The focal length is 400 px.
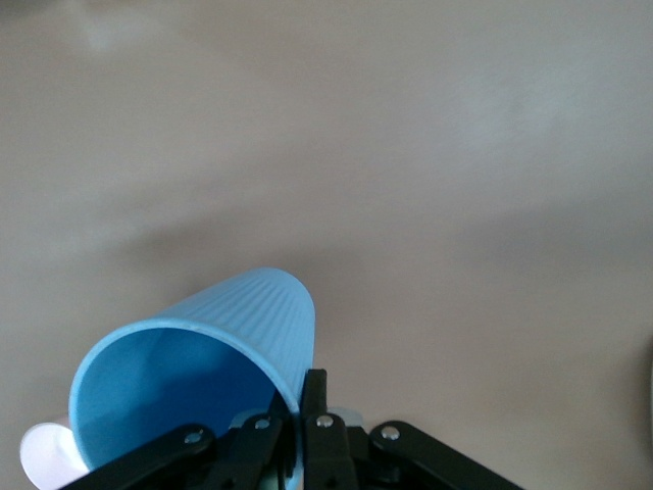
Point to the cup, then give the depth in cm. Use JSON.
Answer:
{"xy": [204, 357], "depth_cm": 19.7}

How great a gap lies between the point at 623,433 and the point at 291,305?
1.840ft

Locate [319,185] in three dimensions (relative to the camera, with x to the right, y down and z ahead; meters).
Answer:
(-0.012, -0.079, 0.512)

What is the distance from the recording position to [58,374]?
61.3cm

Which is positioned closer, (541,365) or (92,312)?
(541,365)

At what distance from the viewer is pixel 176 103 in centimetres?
52.0

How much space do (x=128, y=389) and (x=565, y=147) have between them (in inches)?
19.90

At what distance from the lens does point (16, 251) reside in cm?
59.0

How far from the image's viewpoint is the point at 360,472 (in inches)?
4.20

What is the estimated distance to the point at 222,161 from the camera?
52.5 centimetres

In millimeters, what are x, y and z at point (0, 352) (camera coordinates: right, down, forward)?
(-524, 169, 624)

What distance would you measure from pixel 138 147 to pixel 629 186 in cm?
62.3

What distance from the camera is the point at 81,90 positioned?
0.536 m

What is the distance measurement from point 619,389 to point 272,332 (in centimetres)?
55.1

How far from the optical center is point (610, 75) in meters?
0.446

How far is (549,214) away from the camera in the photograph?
0.478 m

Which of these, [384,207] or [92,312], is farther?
[92,312]

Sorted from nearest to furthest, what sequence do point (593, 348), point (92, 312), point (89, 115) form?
point (593, 348)
point (89, 115)
point (92, 312)
